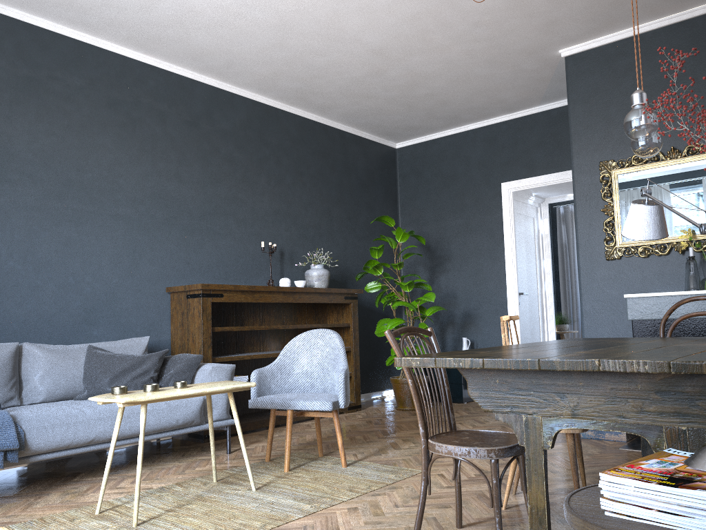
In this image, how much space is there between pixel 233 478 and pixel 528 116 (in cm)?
478

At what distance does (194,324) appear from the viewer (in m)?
4.62

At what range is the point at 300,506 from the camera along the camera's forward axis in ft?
9.25

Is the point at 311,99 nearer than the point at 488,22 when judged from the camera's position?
No

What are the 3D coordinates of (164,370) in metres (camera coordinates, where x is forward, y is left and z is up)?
(4.00, 1.23, -0.63)

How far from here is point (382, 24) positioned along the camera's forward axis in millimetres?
4453

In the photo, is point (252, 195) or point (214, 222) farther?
point (252, 195)

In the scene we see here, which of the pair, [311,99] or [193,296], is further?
[311,99]

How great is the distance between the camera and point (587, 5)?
4.28 metres

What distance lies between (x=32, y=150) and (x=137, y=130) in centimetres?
84

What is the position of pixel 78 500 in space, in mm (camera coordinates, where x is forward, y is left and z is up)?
(3059, 1371, -1129)

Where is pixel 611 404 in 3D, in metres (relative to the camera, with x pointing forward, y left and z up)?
(1.68, -0.71, -0.36)

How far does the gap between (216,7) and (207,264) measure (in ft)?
6.63

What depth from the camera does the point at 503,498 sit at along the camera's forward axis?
286cm

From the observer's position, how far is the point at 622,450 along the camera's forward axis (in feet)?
12.4

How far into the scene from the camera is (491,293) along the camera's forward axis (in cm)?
656

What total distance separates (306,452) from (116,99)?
2.96m

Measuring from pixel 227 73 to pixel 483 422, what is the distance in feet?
11.9

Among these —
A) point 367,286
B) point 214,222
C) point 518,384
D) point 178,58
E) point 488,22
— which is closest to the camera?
point 518,384

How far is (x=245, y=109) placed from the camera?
18.4 feet

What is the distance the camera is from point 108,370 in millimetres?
3787

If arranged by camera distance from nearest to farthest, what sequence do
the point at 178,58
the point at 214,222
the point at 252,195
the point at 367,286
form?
the point at 178,58 < the point at 214,222 < the point at 252,195 < the point at 367,286

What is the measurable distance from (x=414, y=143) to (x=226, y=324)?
3.39 meters
